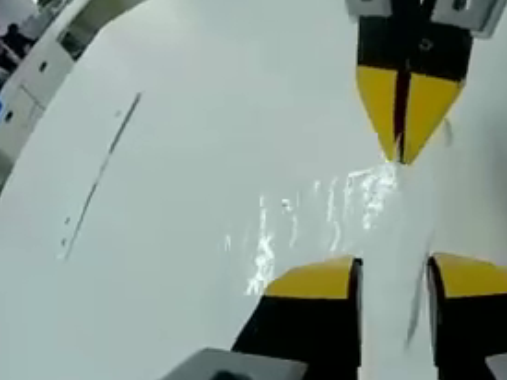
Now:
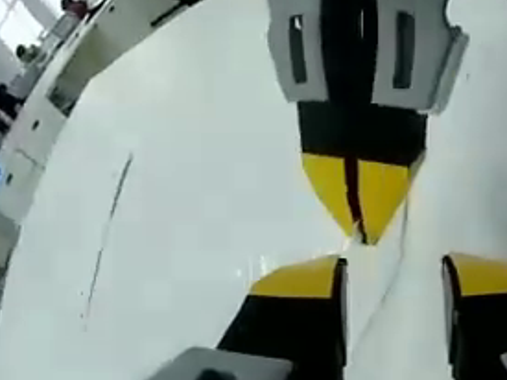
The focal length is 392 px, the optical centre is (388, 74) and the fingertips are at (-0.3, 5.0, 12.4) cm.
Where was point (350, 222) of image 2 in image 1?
[391, 139]
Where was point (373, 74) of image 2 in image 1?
out of view
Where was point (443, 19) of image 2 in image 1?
out of view
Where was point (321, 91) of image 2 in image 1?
[385, 8]
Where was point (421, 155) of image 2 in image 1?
[464, 80]
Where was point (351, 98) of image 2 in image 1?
[412, 15]
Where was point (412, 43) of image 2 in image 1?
out of view
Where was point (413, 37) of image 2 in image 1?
out of view
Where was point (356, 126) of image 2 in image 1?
[414, 40]
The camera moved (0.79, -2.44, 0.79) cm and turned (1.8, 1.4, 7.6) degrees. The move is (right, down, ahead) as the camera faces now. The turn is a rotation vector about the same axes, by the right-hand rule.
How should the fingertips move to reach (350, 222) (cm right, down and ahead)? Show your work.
Same point in image 1: (391, 139)
Lens distortion: too large to triangulate
Estimated depth ≈ 17.0 cm
Right of the camera ≈ -1.8 cm
Down from the camera ≈ 6.8 cm
From the fingertips = (right, down, depth) - fingertips = (-1.8, 6.8, 17.0) - (-0.3, 5.0, 12.4) = (-1.5, 1.8, 4.6) cm
Between the fingers? no
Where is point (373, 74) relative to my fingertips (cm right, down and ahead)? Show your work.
Same point in image 1: out of view, so can't triangulate
Estimated depth ≈ 16.1 cm
Right of the camera = (x - centre x) × depth / focal length = (373 - 388) × 16.1 / 392 = -0.6 cm
Down from the camera = (y - centre y) × depth / focal length = (74 - 74) × 16.1 / 392 = 0.0 cm
From the fingertips = (right, down, depth) - fingertips = (-0.6, 0.0, 16.1) - (-0.3, 5.0, 12.4) = (-0.3, -5.0, 3.7) cm
Between the fingers? no
